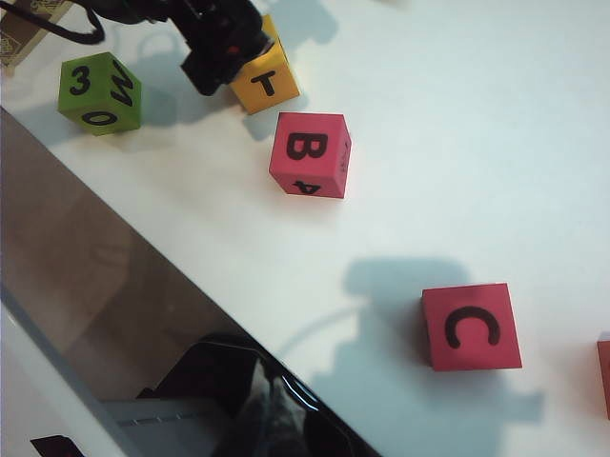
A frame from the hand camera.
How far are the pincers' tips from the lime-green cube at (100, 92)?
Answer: It's 36.7 centimetres.
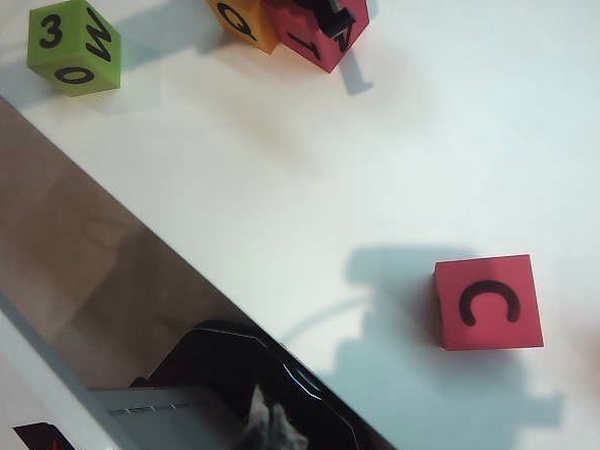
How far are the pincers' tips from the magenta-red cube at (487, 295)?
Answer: It's 19.7 centimetres.
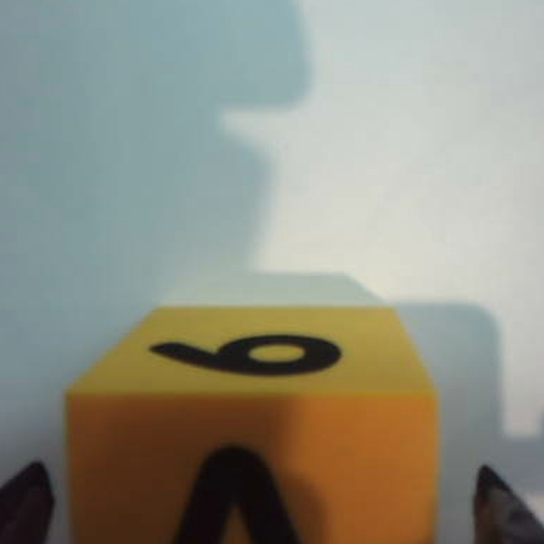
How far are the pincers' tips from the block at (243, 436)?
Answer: It's 1.7 centimetres.
